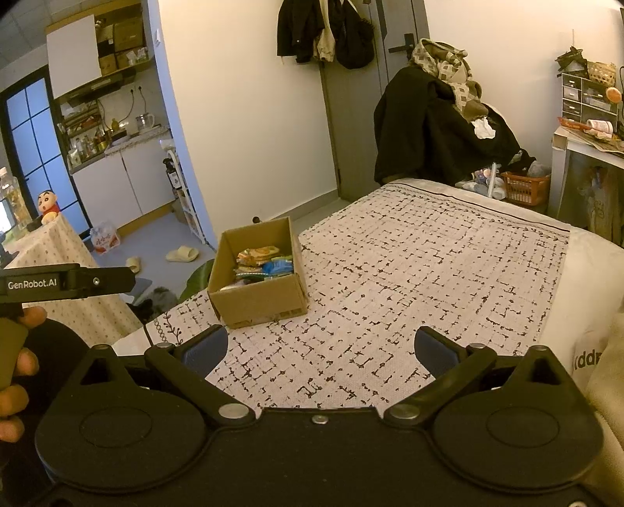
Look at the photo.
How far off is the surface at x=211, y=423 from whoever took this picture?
2.1 inches
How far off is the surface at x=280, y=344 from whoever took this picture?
18.2 inches
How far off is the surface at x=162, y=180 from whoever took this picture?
90.6 inches
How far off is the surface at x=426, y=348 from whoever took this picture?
4.2 inches
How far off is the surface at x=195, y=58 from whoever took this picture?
43.7 inches
